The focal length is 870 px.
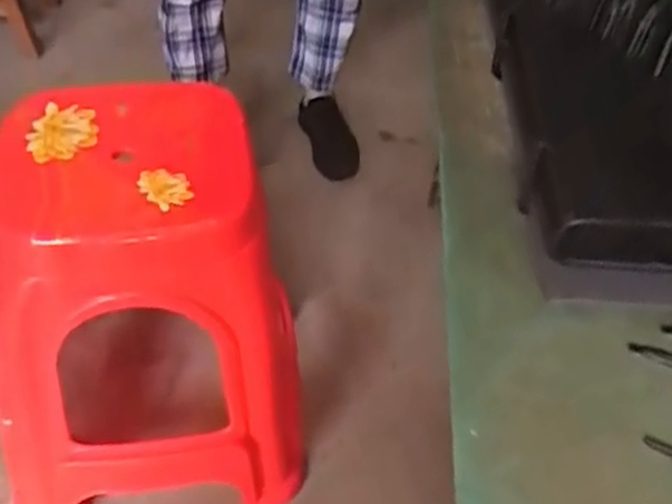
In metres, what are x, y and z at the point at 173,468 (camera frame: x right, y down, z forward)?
(-0.204, 0.272, 1.077)

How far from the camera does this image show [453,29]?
85.0cm

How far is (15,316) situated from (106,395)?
423 millimetres

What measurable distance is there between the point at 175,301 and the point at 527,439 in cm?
47.2

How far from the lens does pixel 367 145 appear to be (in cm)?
168.5

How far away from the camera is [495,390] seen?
1.955 feet

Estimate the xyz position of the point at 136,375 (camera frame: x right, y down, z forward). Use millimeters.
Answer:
(-307, 190, 1321)

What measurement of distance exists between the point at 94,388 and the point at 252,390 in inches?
16.24

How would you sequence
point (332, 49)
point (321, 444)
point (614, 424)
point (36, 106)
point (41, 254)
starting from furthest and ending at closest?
point (332, 49) → point (321, 444) → point (36, 106) → point (41, 254) → point (614, 424)

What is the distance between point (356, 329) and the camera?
1490mm

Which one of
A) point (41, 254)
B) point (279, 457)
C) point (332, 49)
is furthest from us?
point (332, 49)

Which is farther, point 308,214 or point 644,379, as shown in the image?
point 308,214

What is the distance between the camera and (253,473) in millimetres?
1112

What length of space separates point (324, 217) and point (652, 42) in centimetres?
91.7

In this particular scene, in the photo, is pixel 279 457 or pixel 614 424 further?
pixel 279 457

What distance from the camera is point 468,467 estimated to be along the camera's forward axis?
1.810ft

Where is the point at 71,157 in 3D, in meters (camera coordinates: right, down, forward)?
(-0.311, -0.111, 1.010)

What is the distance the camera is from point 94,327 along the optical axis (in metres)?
1.263

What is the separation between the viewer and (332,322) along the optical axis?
148.6 cm

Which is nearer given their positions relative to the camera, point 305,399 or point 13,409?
point 13,409

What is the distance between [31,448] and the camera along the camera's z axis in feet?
3.481

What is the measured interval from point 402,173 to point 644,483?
111.2cm

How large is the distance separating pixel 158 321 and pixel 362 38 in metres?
1.004
